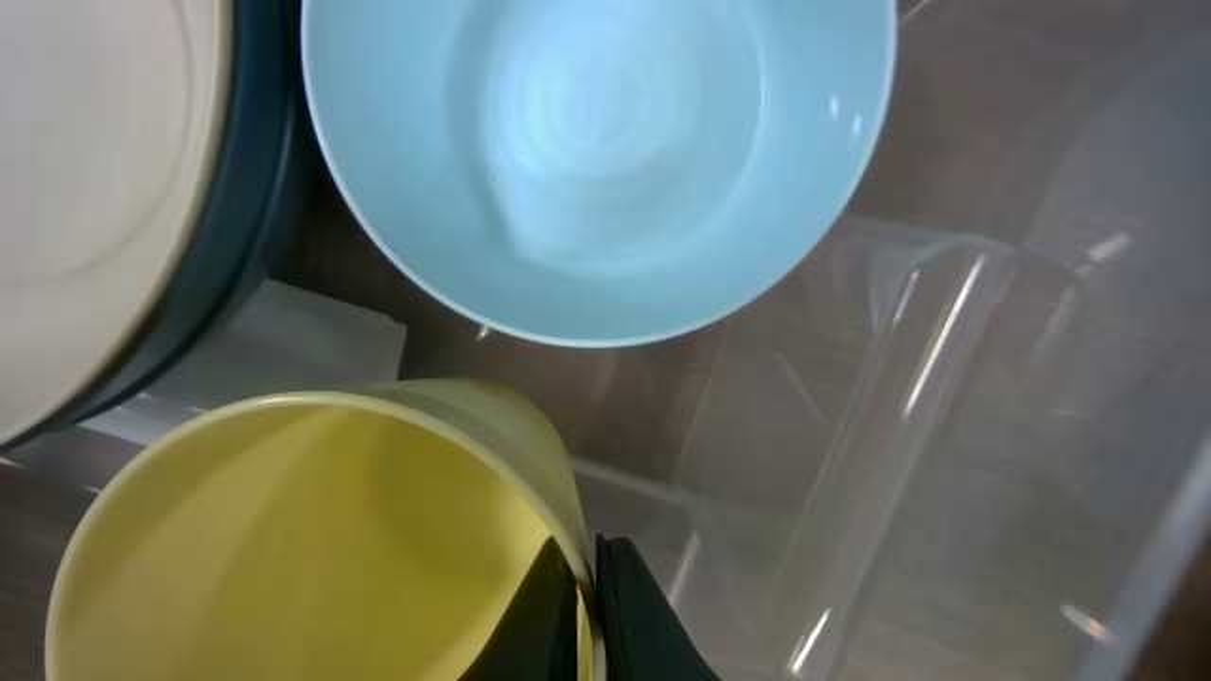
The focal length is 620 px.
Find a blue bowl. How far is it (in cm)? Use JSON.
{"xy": [598, 154], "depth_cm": 17.1}
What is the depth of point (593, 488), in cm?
21.4
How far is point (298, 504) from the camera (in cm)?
13.1
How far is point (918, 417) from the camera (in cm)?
20.7
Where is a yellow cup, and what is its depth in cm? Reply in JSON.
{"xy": [305, 547], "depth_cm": 13.2}
